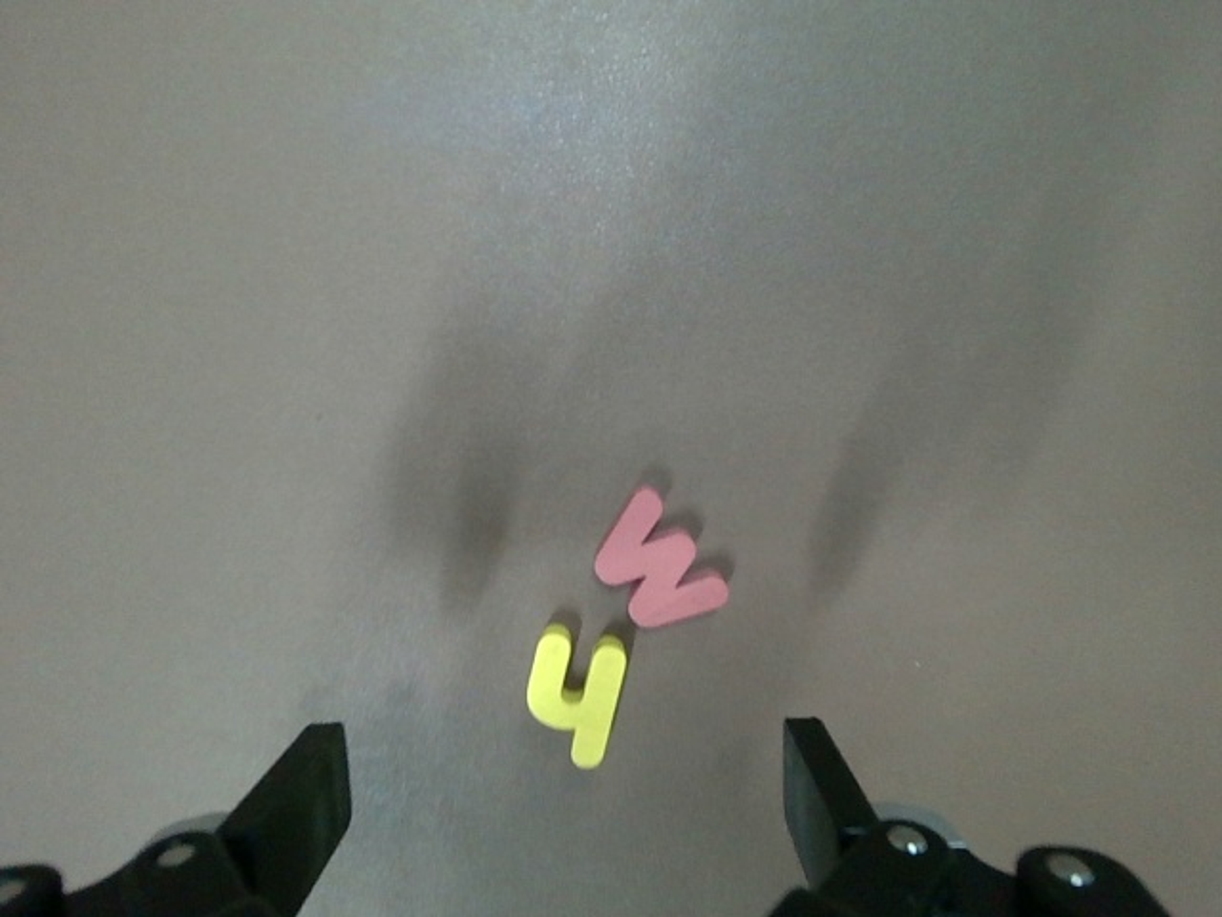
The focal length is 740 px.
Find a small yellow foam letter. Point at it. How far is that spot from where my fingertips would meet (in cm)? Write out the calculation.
Where the fingertips would meet: pixel (566, 730), depth ~ 16.4 cm
Small yellow foam letter: pixel (583, 711), depth ~ 18.9 cm
Ahead = object depth - fingertip depth = 18.9 - 16.4 = 2.5 cm
Right of the fingertips ~ 0.3 cm
Down from the fingertips ~ 0.4 cm
Distance = sqrt(ahead**2 + right**2 + down**2) = sqrt(2.5**2 + 0.3**2 + 0.4**2) = 2.5 cm
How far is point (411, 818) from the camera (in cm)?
20.0
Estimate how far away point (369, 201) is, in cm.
17.8
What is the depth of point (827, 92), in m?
0.177
